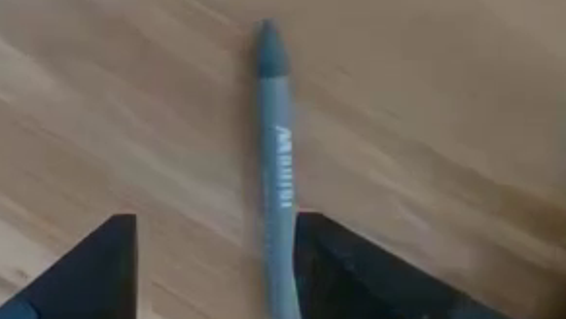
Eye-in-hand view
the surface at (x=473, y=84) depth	17.0 cm.
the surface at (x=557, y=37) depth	16.8 cm.
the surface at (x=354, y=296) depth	8.4 cm.
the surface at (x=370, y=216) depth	18.0 cm.
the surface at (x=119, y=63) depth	16.0 cm.
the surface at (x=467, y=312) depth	7.7 cm.
